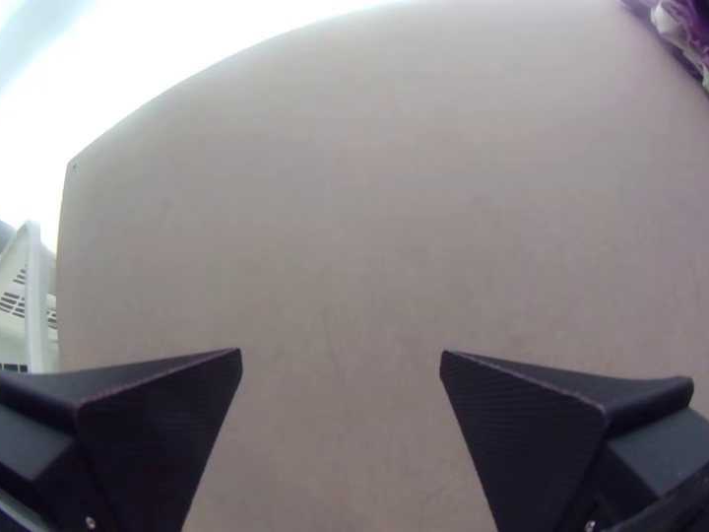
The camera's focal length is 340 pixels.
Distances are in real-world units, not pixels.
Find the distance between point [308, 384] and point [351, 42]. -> 345 millimeters
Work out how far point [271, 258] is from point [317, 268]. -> 37 millimeters
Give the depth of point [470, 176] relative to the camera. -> 247 millimeters
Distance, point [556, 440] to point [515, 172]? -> 237 millimeters
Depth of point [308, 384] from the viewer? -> 216 millimeters
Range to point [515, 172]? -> 243 millimeters
